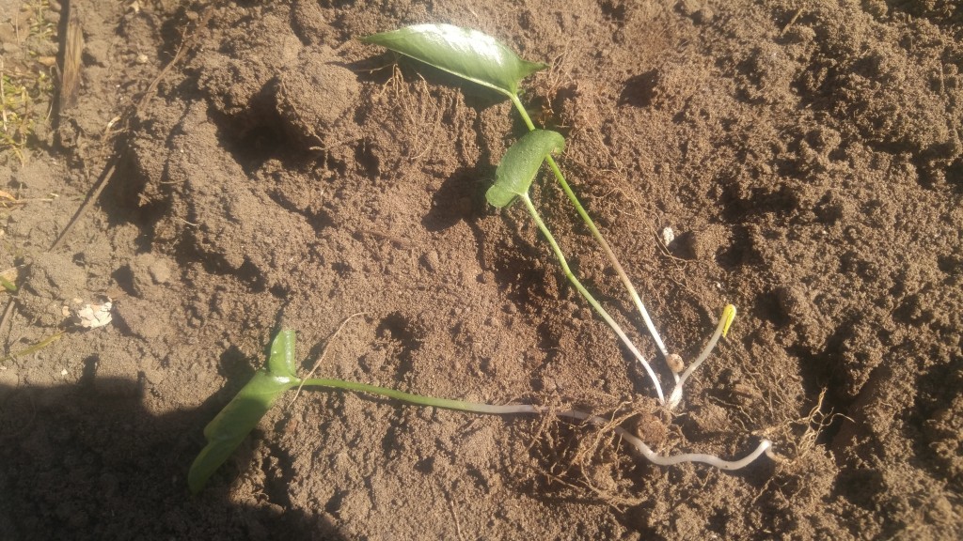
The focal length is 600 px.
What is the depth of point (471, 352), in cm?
16.9
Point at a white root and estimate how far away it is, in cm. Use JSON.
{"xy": [639, 441], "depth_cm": 15.7}
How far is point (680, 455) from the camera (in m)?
0.154
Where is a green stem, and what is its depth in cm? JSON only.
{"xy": [596, 235], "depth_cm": 17.0}
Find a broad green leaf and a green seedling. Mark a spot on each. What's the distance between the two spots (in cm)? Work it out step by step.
Broad green leaf: at (459, 53), depth ~ 17.0 cm
Green seedling: at (284, 382), depth ~ 16.7 cm
Difference in the image plane ~ 10.4 cm
Depth difference = 17.0 - 16.7 = 0.3 cm
Distance = sqrt(difference in the image plane**2 + depth difference**2) = sqrt(10.4**2 + 0.3**2) = 10.4 cm
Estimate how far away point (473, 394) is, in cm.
16.6
